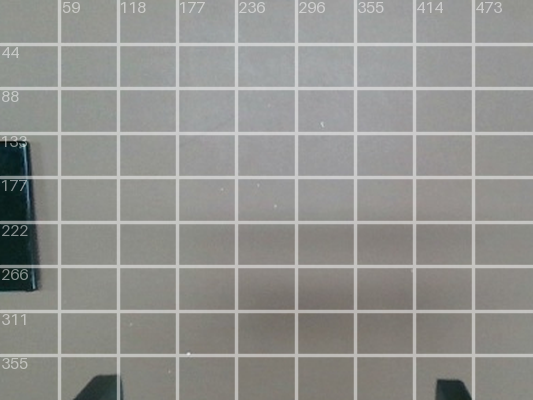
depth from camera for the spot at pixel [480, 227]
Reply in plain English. Measured from the camera, the spot at pixel [480, 227] is 0.544 meters away.
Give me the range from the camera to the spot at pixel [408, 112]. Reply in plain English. From the viewpoint of this photo, the spot at pixel [408, 112] is 0.538 meters away.
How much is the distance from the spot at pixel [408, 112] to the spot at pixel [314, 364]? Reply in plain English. Measured in 3D, the distance from the spot at pixel [408, 112] to the spot at pixel [314, 364] is 0.289 meters.
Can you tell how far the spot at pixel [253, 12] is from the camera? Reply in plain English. The camera sees the spot at pixel [253, 12] at a depth of 0.539 meters.
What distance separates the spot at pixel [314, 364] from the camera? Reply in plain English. Seen from the camera, the spot at pixel [314, 364] lies at a depth of 0.576 meters.
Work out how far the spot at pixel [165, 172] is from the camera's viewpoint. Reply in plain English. The depth of the spot at pixel [165, 172] is 0.565 meters.
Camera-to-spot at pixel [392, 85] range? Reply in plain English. From the look of it, the spot at pixel [392, 85] is 0.536 meters from the camera.
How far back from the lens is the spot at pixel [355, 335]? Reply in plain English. The camera's distance to the spot at pixel [355, 335] comes out to 0.568 meters.
